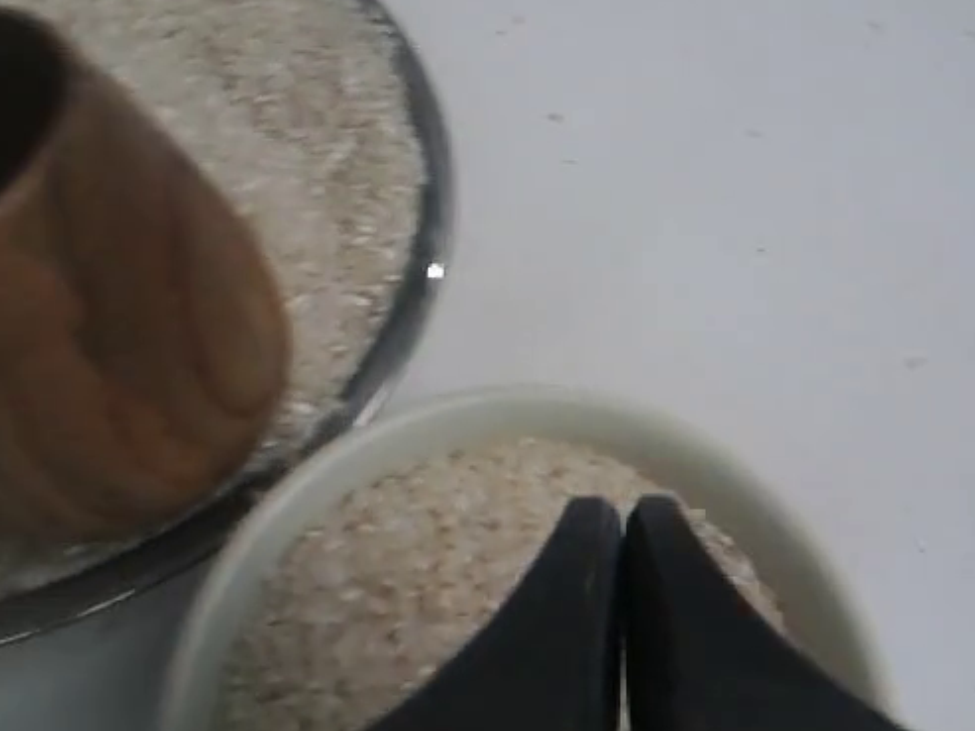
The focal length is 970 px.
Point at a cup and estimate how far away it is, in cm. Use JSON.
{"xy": [115, 315], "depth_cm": 14.5}
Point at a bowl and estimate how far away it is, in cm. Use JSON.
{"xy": [236, 553], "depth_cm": 17.4}
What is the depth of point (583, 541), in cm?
11.1
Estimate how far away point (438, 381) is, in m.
0.256
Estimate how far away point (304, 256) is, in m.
0.229
